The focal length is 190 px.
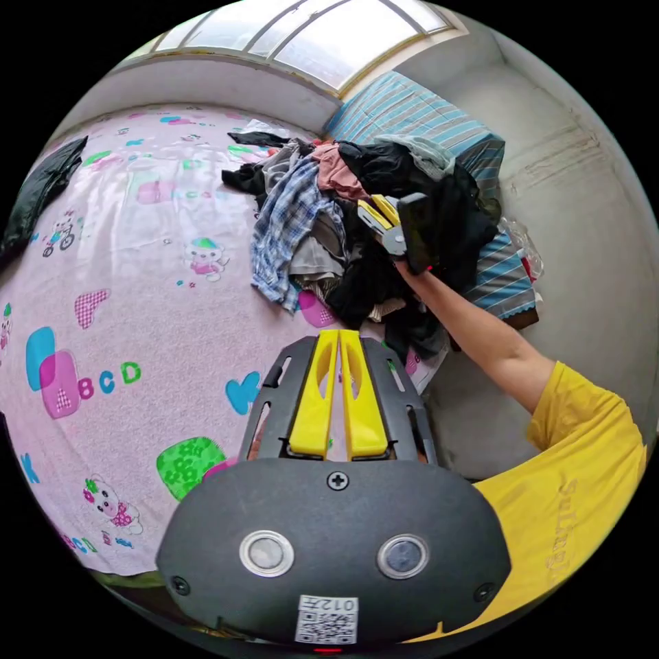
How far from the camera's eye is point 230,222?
1.615 feet

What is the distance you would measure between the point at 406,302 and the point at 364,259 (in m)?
0.28

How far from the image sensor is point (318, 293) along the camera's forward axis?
60.6 centimetres

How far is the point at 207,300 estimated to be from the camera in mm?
369

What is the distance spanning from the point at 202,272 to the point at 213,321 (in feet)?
0.41

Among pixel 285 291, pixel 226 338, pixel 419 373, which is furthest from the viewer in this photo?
pixel 419 373

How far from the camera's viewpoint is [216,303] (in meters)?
0.38

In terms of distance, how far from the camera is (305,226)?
551 millimetres

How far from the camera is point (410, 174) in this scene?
55.4 centimetres

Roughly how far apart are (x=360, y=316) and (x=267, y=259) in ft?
1.19

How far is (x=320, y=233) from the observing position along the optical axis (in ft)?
1.90

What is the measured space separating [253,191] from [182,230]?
0.39m

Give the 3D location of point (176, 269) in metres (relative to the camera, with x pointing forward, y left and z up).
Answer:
(0.327, 0.344, 0.144)

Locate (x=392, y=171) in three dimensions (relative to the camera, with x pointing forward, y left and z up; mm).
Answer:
(537, -222, 600)

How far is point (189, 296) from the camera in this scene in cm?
33.9

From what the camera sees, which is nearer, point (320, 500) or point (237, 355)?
point (320, 500)

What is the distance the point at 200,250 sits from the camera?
0.39 m

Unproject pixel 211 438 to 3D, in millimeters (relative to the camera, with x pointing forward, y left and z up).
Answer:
(289, 228, -195)

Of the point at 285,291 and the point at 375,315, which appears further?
the point at 375,315

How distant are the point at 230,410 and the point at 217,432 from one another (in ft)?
0.17

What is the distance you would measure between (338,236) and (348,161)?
31.2 centimetres

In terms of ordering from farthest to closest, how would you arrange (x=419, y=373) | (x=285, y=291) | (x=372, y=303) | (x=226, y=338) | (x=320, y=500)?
(x=419, y=373) > (x=372, y=303) > (x=285, y=291) > (x=226, y=338) > (x=320, y=500)

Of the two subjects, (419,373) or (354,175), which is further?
(419,373)
